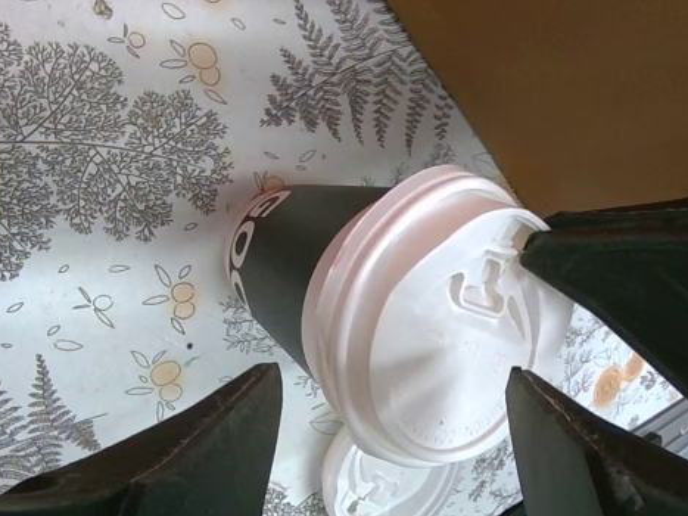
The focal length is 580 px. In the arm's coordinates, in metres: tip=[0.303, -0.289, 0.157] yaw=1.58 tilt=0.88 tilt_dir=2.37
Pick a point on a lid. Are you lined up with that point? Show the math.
Lid: pixel (383, 503)
Spot straight below the gripper: (386, 376)
Gap right in the picture: about 0.093 m
Gap up in the picture: about -0.147 m
Picture right, in the arm's axes = (cos(yaw), sin(yaw)) = (cos(1.58), sin(1.58)) = (-0.009, 1.000)
Picture up, in the arm's axes = (-sin(yaw), cos(yaw)) = (-1.000, -0.009)
Move = gap right * picture right + gap up * picture up = 0.093 * (-0.009, 1.000) + (-0.147) * (-1.000, -0.009) = (0.146, 0.094) m
Goal = tip + move = (0.303, -0.289) + (0.146, 0.094) = (0.449, -0.195) m
Length of the move = sqrt(0.146^2 + 0.094^2) = 0.174 m
Lined up (within 0.02 m)? 0.174 >= 0.02, so no
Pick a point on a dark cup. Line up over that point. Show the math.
Dark cup: pixel (285, 230)
Spot straight below the gripper: (386, 376)
Gap right in the picture: about 0.013 m (measured in the arm's xy plane; from this camera angle, the point appears left of the landing spot)
Gap up in the picture: about 0.028 m
Picture right, in the arm's axes = (cos(yaw), sin(yaw)) = (cos(1.58), sin(1.58)) = (-0.009, 1.000)
Picture up, in the arm's axes = (-sin(yaw), cos(yaw)) = (-1.000, -0.009)
Move = gap right * picture right + gap up * picture up = 0.013 * (-0.009, 1.000) + 0.028 * (-1.000, -0.009) = (-0.028, 0.013) m
Goal = tip + move = (0.303, -0.289) + (-0.028, 0.013) = (0.275, -0.276) m
Length of the move = sqrt((-0.028)^2 + 0.013^2) = 0.031 m
Already lined up (within 0.02 m)? 0.031 >= 0.02, so no
